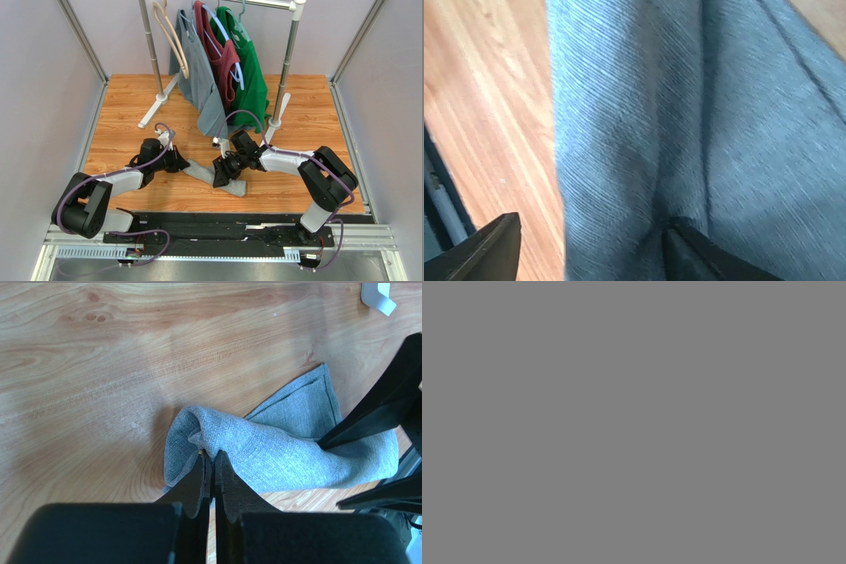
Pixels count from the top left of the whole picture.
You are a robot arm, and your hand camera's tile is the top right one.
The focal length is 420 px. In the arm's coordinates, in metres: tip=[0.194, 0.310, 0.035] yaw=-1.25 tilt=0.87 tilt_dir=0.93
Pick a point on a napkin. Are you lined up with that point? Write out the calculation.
Napkin: pixel (790, 138)
Spot straight below the gripper: (592, 223)
Gap right in the picture ≈ 0.059 m
Gap up in the picture ≈ 0.032 m
Picture right, in the arm's axes = (cos(yaw), sin(yaw)) = (cos(-1.25), sin(-1.25)) = (0.315, -0.949)
Picture up, in the arm's axes = (-sin(yaw), cos(yaw)) = (0.949, 0.315)
Move = gap right · picture right + gap up · picture up = 0.059 · (0.315, -0.949) + 0.032 · (0.949, 0.315) = (0.049, -0.046) m
Goal = tip + move = (0.194, 0.310) + (0.049, -0.046) = (0.243, 0.264) m
Distance to move = √(0.049² + (-0.046)²) = 0.067 m
Lined up (within 0.02 m)? 0.067 ≥ 0.02, so no
